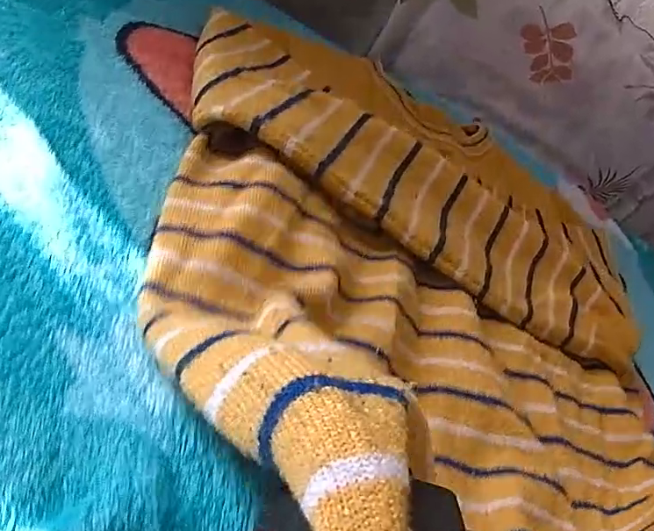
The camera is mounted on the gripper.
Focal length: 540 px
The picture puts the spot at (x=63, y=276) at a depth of 0.203 m.
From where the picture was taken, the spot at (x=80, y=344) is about 0.189 m away.
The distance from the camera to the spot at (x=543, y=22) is 0.490 m.
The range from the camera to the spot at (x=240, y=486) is 0.186 m.
